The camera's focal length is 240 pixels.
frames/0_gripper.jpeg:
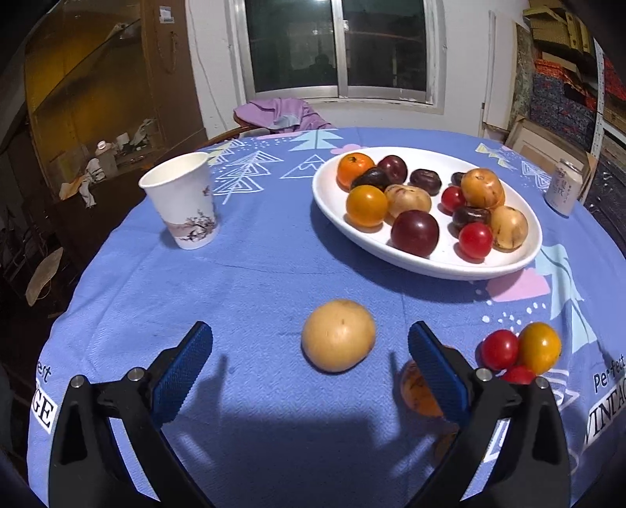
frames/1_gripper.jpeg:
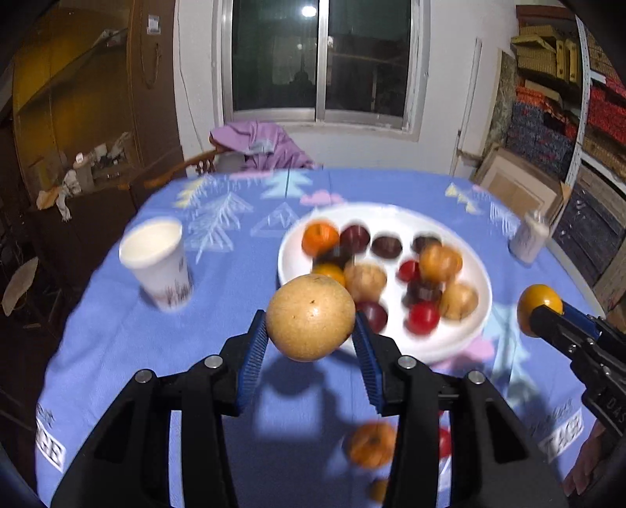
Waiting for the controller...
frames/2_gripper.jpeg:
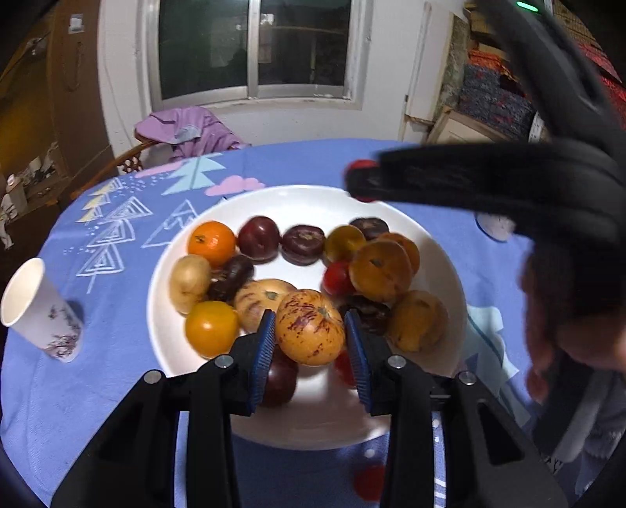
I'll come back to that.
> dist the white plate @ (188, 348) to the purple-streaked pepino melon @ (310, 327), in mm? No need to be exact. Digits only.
97
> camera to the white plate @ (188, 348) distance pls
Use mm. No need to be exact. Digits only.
143
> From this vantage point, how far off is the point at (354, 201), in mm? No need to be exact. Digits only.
264
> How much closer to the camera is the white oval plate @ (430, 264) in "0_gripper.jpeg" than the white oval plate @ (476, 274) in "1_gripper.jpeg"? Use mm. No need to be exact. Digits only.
115
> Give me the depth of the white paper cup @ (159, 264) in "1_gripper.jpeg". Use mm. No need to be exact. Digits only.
191
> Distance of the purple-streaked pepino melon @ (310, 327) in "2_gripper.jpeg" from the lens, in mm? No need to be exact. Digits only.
106
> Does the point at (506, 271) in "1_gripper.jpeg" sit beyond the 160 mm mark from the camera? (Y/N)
Y.
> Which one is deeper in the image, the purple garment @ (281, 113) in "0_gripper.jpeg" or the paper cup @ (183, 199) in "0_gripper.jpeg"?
purple garment
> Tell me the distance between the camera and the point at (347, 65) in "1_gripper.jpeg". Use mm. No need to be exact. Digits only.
1040
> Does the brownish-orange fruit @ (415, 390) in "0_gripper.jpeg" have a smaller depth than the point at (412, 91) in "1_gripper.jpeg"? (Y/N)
Y.
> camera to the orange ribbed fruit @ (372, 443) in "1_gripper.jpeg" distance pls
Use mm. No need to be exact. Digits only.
123
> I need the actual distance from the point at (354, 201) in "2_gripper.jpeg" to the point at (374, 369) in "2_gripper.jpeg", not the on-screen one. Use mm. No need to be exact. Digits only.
218
